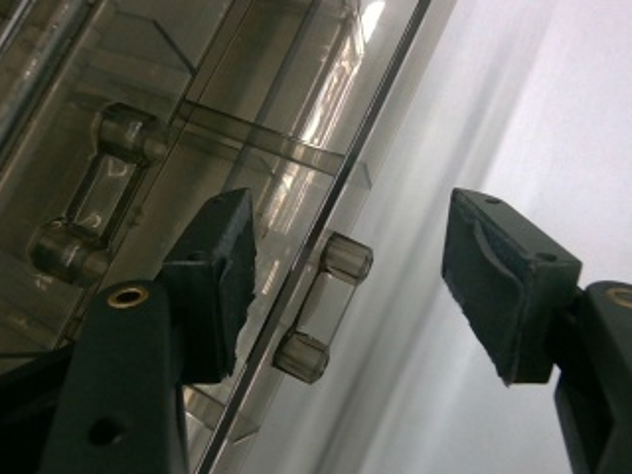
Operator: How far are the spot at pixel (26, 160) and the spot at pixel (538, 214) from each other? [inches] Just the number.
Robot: 5.8
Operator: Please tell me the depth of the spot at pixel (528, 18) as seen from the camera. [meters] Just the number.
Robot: 0.165
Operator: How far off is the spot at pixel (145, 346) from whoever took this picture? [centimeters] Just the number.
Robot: 6.2
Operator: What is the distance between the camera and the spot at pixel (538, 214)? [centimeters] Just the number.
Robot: 14.8
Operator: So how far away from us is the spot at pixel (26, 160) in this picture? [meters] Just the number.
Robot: 0.072
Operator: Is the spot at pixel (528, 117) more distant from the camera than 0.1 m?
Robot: Yes
